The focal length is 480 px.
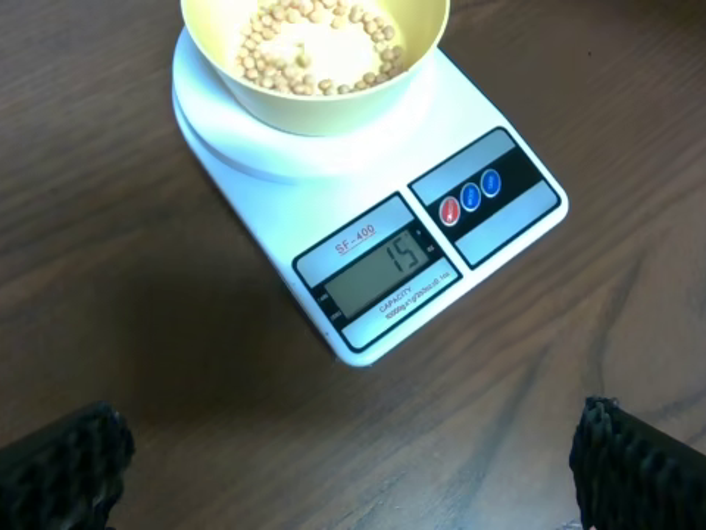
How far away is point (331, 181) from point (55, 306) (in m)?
0.154

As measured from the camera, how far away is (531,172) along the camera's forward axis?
25.9 cm

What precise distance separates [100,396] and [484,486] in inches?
7.34

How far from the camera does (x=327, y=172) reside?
0.788 feet

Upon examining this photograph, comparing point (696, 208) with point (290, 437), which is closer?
point (290, 437)

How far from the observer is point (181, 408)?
0.227 meters

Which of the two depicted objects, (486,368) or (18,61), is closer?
(486,368)

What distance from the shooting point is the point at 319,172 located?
0.239 metres

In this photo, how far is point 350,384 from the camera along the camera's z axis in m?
0.234

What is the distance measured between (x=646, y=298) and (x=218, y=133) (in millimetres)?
243

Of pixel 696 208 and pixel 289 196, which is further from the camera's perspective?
pixel 696 208

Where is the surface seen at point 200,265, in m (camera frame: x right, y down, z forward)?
(-0.080, 0.000, 0.252)

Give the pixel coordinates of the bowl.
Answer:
(315, 90)

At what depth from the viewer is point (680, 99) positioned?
0.304 metres

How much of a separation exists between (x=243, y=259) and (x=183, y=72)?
10.4 cm

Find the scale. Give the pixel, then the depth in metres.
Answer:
[381, 221], 0.242 metres

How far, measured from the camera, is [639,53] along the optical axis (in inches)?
12.43

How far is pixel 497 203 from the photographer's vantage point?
0.252 meters

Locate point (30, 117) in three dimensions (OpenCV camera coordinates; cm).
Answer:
(-19.0, -8.7, 27.9)
